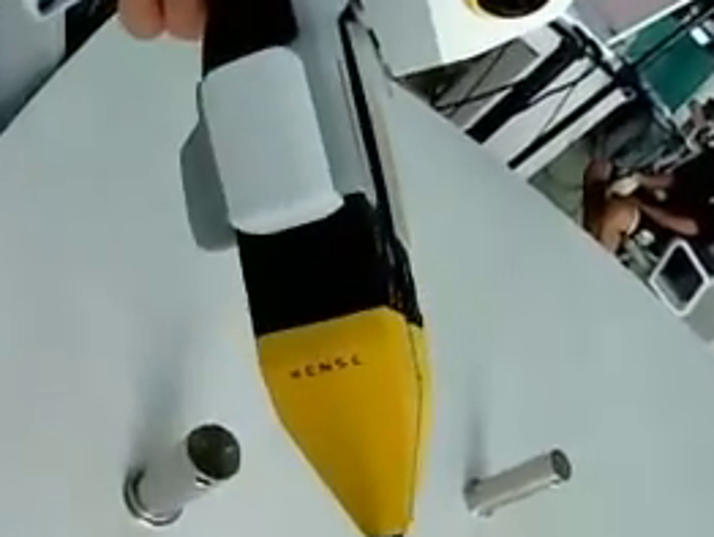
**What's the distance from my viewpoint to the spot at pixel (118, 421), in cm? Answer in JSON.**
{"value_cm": 22.1}

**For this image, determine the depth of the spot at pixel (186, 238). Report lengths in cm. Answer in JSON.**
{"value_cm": 30.2}

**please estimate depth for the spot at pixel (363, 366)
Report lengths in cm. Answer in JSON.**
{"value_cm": 10.0}

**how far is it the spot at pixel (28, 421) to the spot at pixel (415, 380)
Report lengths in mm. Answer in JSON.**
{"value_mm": 171}

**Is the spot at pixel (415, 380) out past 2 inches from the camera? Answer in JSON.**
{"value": true}

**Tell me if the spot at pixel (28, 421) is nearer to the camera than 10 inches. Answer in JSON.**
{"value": true}

